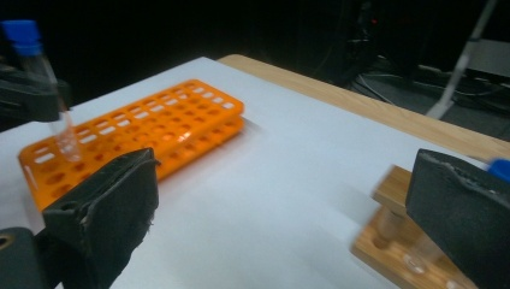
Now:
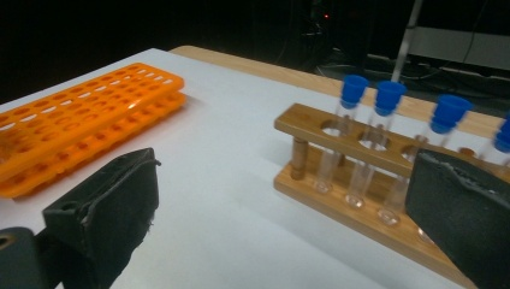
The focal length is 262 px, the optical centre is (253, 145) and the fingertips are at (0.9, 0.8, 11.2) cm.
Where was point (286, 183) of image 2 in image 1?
[369, 252]
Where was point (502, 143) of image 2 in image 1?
out of view
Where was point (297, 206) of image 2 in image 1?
[380, 281]
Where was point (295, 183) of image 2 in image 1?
[379, 253]
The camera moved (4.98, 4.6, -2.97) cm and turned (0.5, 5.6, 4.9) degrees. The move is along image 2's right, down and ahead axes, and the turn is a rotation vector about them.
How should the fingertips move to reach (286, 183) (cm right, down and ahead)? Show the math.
In image 1: (369, 252)
Lens distortion: small
Corrected for the turn = (369, 252) rotated by (-0.5, -5.6, -4.9) degrees = (348, 242)
Disparity in x = 348 - 286 = 62 px
Pixels from centre = 348 - 253 = 95 px
Depth = (focal length * move right - pixels from centre * move ahead) / disparity = (262 * 4.98 - 95 * (-2.97)) / 62 = (1304.76 - (-282.15)) / 62 = 1586.91 / 62 = 25.6 cm
Right of the camera = (x - centre x) * depth / focal length = (286 - 253) * 25.6 / 262 = 3.2 cm
Down from the camera = (y - centre y) * depth / focal length = (183 - 145) * 25.6 / 262 = 3.7 cm
Offset = (right, down, depth) - fingertips = (3.2, 3.7, 25.6) - (0.9, 0.8, 11.2) = (2.3, 2.9, 14.4) cm
Would closing now pinch that exact spot? no
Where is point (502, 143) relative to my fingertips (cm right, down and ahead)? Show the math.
In image 1: out of view, so can't triangulate
Depth by eye ≈ 14.1 cm
Right of the camera = (x - centre x) * depth / focal length = (502 - 253) * 14.1 / 262 = 13.4 cm
Down from the camera = (y - centre y) * depth / focal length = (143 - 145) * 14.1 / 262 = -0.1 cm
Offset = (right, down, depth) - fingertips = (13.4, -0.1, 14.1) - (0.9, 0.8, 11.2) = (12.5, -0.9, 2.9) cm
Would closing now pinch that exact spot? no
